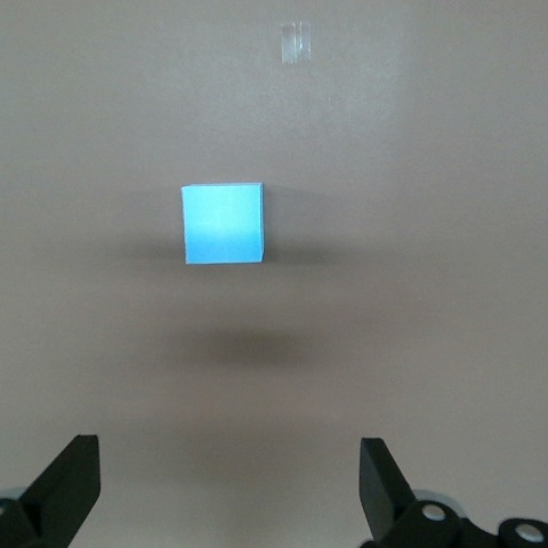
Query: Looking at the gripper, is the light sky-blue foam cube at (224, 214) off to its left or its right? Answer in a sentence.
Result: To bring the tool in line with the light sky-blue foam cube at (224, 214), nudge it left.
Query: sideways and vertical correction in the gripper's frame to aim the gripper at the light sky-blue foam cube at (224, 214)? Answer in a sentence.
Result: The sideways and vertical offset from the gripper's axis to the light sky-blue foam cube at (224, 214) is 1.7 centimeters to the left and 9.6 centimeters up.
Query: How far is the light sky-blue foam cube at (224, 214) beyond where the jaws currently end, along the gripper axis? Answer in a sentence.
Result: The approach depth from the fingertips to the light sky-blue foam cube at (224, 214) is about 18.9 centimeters.
